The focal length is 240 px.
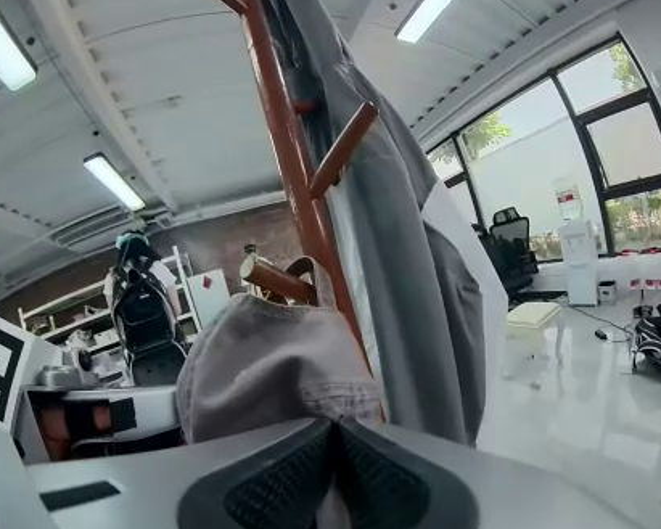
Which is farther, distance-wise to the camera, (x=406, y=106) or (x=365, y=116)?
(x=406, y=106)

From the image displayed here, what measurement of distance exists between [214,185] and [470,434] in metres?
4.411

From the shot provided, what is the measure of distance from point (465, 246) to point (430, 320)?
0.101 meters

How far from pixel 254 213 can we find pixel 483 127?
392.8 centimetres

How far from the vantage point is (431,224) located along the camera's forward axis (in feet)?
0.880

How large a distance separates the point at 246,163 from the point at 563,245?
4108mm

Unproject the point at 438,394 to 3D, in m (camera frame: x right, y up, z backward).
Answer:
(0.122, -0.145, -0.235)

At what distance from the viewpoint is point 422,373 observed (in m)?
0.240

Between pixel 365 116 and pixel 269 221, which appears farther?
pixel 269 221

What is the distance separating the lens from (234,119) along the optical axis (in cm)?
252.9

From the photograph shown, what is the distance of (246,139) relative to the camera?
2965mm

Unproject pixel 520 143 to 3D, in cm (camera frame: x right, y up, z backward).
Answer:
(247.8, 169.5, -263.1)

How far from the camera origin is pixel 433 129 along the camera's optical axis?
348.7 cm

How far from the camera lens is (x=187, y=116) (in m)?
2.197

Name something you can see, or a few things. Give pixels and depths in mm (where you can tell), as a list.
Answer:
- coat rack [288,151]: 233 mm
- cap [262,360]
- short peg [279,278]: 163 mm
- long grey coat [393,213]: 252 mm

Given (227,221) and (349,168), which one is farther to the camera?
(227,221)

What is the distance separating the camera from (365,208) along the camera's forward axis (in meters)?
0.263

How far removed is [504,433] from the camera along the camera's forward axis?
0.901 meters
